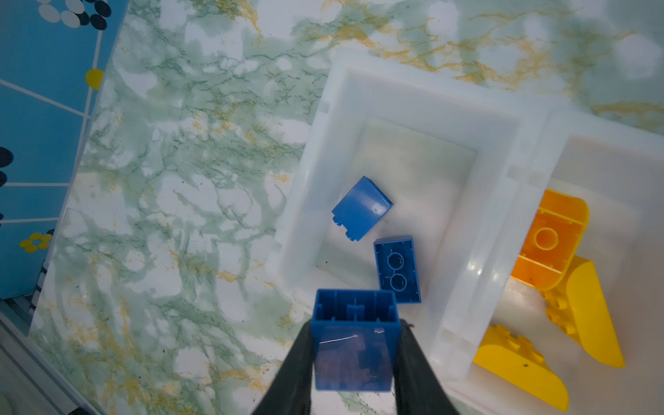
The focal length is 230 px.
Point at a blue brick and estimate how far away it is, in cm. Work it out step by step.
Location: (356, 324)
Endpoints: (313, 339), (397, 341)
Apparent size = √((397 - 313)² + (341 - 339)²) = 84 px
Physical size ≈ 3.0 cm
Distance from the camera = focal length · physical size / apparent size = 230 · 3.0 / 84 = 8.2 cm
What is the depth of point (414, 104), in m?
0.150
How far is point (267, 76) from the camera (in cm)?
24.2
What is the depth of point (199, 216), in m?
0.263
